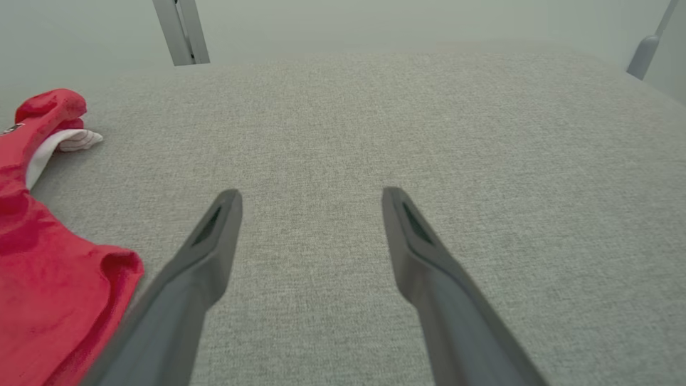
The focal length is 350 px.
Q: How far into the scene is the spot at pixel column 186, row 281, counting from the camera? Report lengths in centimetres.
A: Roughly 7 centimetres from the viewpoint.
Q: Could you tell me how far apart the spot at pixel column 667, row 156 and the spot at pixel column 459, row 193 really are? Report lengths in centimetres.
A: It's about 15 centimetres.
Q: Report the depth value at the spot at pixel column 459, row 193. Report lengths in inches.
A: It's 9 inches away.
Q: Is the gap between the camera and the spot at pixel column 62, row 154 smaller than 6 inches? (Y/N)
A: N
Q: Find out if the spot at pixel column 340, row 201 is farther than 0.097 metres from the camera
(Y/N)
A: Y
